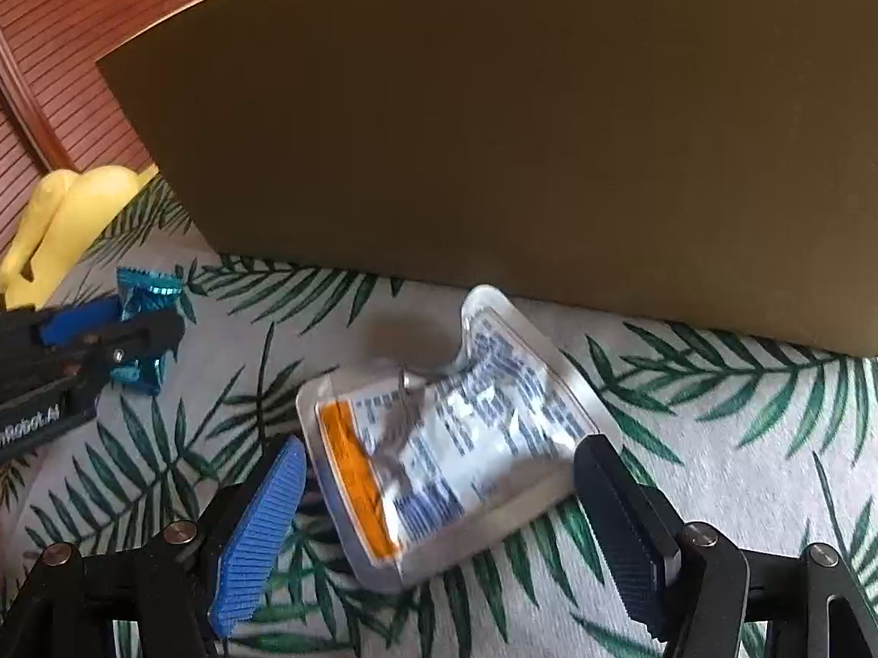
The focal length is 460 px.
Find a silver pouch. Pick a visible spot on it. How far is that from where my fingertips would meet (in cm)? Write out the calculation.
Where the fingertips would meet: at (440, 446), depth ~ 12.9 cm
Silver pouch: at (451, 423), depth ~ 11.9 cm
Forward = object depth - fingertip depth = 11.9 - 12.9 = -1.0 cm
Right of the fingertips ~ 0.3 cm
Down from the fingertips ~ -0.9 cm
Total distance = sqrt(forward**2 + right**2 + down**2) = sqrt((-1.0)**2 + 0.3**2 + (-0.9)**2) = 1.4 cm
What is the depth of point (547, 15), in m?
0.077
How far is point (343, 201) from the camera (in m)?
0.151
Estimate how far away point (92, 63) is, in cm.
54.7
